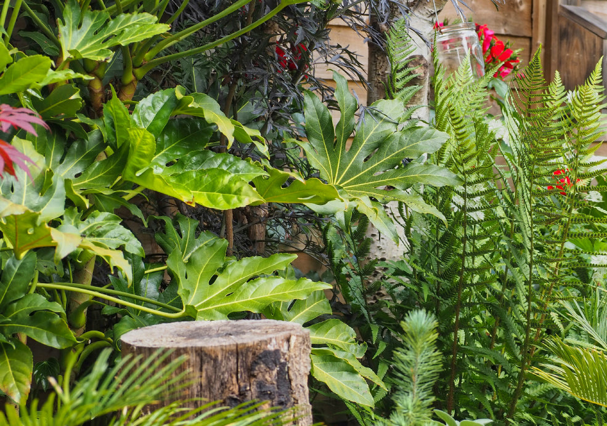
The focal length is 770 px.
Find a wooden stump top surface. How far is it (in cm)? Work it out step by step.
Pixel: (209, 332)
Edge pixels: (121, 338), (307, 330)
Apparent size = sqrt((307 - 121)**2 + (338 - 330)**2) = 186 px
Actual size ~ 25.0 cm
Distance from the camera = focal length * actual size / apparent size = 770 * 25.0 / 186 = 103.5 cm
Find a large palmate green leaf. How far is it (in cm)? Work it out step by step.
Pixel: (227, 275)
Edge pixels: (159, 242), (329, 287)
Apparent size = sqrt((329 - 159)**2 + (287 - 242)**2) = 176 px
Actual size ~ 27.3 cm
Distance from the camera = focal length * actual size / apparent size = 770 * 27.3 / 176 = 119.4 cm
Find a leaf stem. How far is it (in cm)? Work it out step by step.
Pixel: (116, 300)
Edge pixels: (39, 282), (184, 313)
Apparent size = sqrt((184 - 39)**2 + (313 - 282)**2) = 148 px
Actual size ~ 21.6 cm
Distance from the camera = focal length * actual size / apparent size = 770 * 21.6 / 148 = 112.4 cm
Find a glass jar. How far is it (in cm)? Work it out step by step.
Pixel: (460, 48)
Edge pixels: (442, 26), (482, 76)
Apparent size = sqrt((482 - 442)**2 + (76 - 26)**2) = 64 px
Actual size ~ 14.0 cm
Distance from the camera = focal length * actual size / apparent size = 770 * 14.0 / 64 = 168.4 cm
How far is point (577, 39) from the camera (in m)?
2.147
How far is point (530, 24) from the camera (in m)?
2.169
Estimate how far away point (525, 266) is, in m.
1.339
